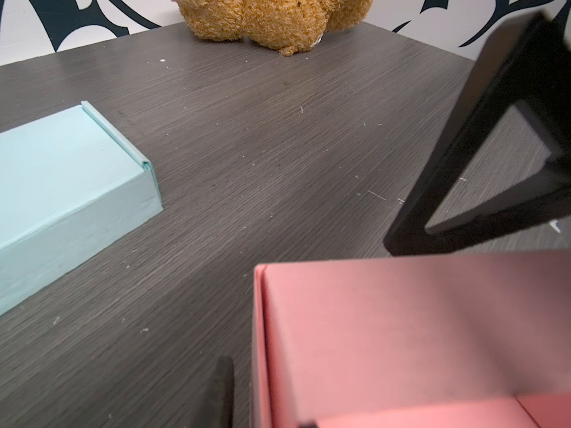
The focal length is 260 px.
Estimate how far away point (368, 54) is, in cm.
41.3
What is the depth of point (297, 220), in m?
0.209
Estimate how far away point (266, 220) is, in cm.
20.9
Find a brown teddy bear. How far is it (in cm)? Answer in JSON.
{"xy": [285, 24], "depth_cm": 35.3}
